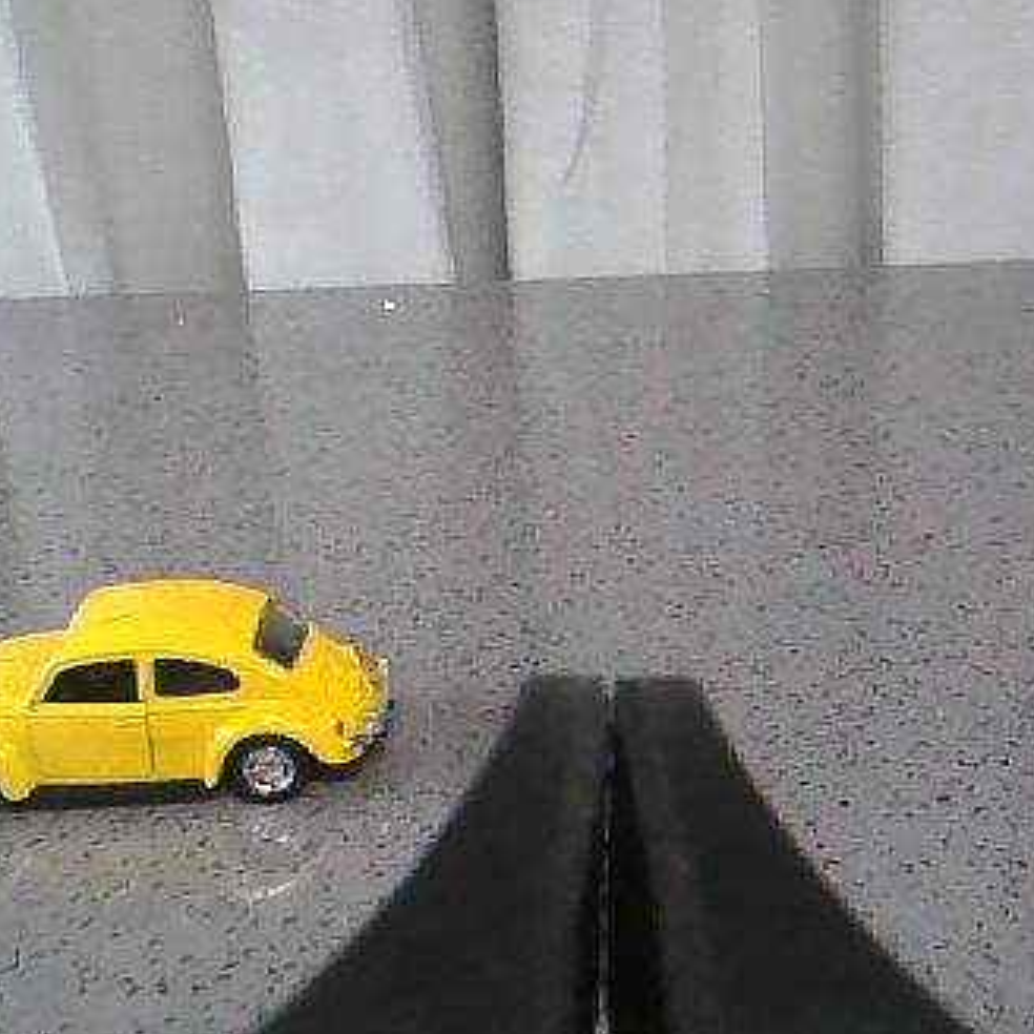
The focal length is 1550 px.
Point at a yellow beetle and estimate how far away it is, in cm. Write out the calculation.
Location: (181, 679)
Edges: (132, 584), (142, 779)
Apparent size = √((142 − 132)² + (779 − 584)²) = 195 px
True size ≈ 4.5 cm
Distance from the camera = focal length × true size / apparent size = 1550 × 4.5 / 195 = 35.8 cm
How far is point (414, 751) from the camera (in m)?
0.37
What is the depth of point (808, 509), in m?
0.49
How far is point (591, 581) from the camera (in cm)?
44.8
